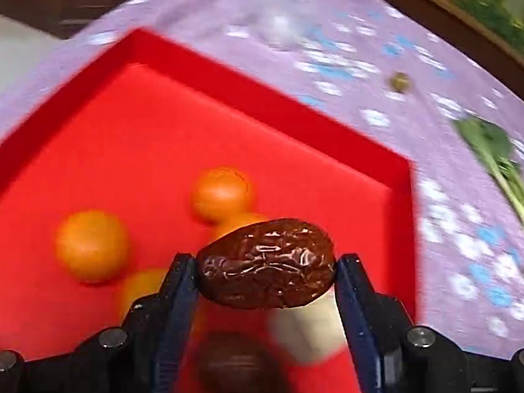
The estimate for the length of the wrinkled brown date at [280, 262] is 4.2 cm.
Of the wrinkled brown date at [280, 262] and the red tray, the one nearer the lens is the wrinkled brown date.
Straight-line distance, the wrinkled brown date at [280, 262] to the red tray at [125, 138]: 15.6 cm.
